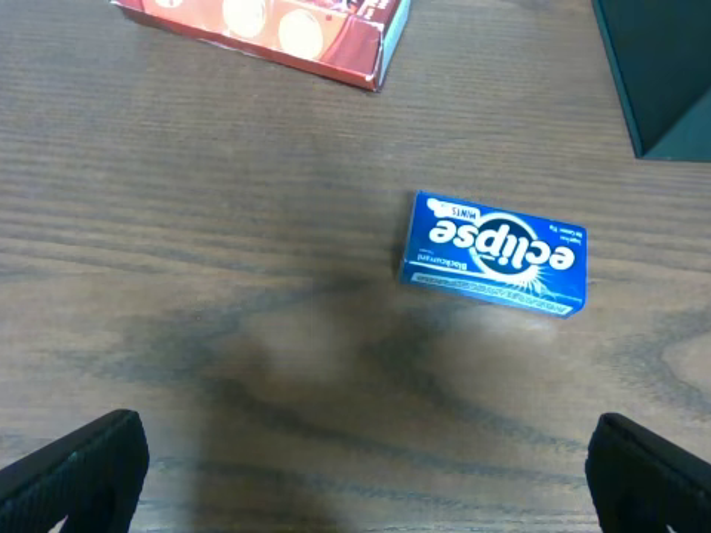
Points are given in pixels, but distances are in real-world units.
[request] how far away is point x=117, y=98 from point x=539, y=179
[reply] Around 21.8cm.
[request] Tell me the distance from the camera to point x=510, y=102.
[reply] Around 26.1cm.
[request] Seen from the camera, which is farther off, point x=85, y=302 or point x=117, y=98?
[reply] Point x=117, y=98.
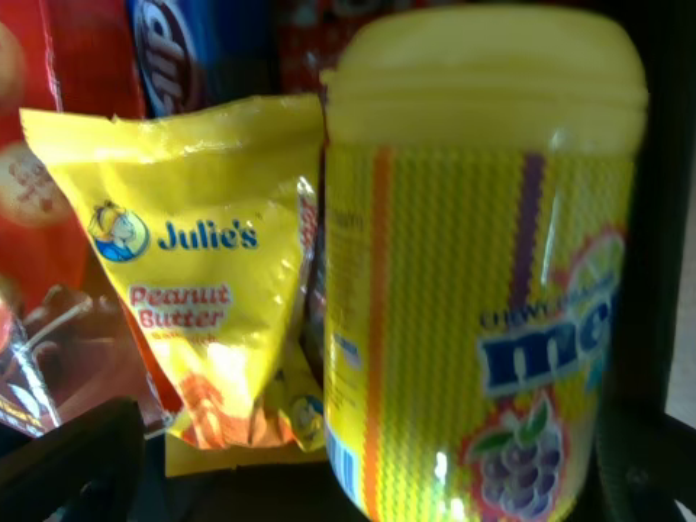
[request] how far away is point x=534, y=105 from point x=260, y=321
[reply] Around 7.7cm.
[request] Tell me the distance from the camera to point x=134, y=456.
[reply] Around 9.5cm.
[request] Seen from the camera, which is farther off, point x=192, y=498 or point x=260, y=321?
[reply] Point x=192, y=498.
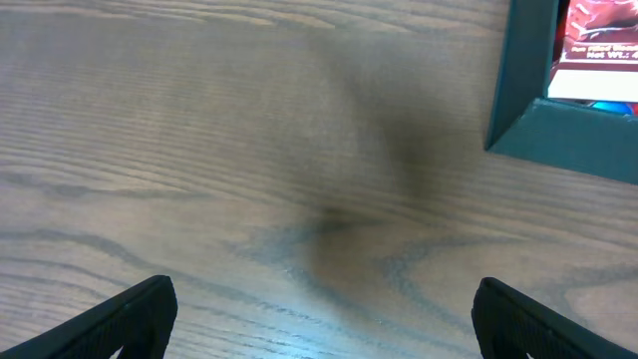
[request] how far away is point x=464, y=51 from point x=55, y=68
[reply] Around 40.5cm.
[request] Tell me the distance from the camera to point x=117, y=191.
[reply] Around 28.1cm.
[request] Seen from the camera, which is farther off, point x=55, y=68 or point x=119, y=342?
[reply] Point x=55, y=68.
